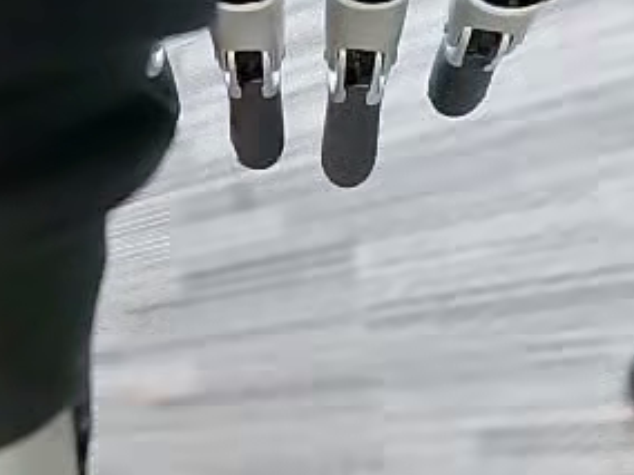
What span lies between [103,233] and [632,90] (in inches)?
21.45

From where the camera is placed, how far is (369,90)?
0.155 meters

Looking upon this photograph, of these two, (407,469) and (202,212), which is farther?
(202,212)

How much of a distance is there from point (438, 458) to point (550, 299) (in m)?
0.167

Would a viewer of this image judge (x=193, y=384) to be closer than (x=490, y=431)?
No

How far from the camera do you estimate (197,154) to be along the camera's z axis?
2.388 feet

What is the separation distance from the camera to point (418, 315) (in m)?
0.604

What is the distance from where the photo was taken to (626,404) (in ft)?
1.716

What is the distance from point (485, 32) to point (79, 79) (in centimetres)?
10.4

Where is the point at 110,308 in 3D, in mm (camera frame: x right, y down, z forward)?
(-240, 82, 780)

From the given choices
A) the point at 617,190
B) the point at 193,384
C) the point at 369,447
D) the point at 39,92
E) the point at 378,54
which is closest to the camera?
the point at 39,92

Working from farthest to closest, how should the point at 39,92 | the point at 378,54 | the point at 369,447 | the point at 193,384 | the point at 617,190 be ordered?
the point at 193,384 > the point at 369,447 > the point at 617,190 > the point at 378,54 > the point at 39,92

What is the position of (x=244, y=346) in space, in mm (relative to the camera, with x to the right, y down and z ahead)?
(-74, 110, 693)

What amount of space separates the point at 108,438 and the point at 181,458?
0.350 ft

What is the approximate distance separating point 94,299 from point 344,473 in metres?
0.612

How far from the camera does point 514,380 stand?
56.3 centimetres

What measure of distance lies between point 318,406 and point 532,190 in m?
0.282

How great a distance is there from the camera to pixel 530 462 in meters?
0.556

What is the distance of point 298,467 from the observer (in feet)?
2.164

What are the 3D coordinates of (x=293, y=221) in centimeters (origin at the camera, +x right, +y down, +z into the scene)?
(-2.4, -1.7, 66.9)

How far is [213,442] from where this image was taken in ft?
2.318

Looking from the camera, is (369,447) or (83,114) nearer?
(83,114)

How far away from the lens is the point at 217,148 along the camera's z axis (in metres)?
0.717
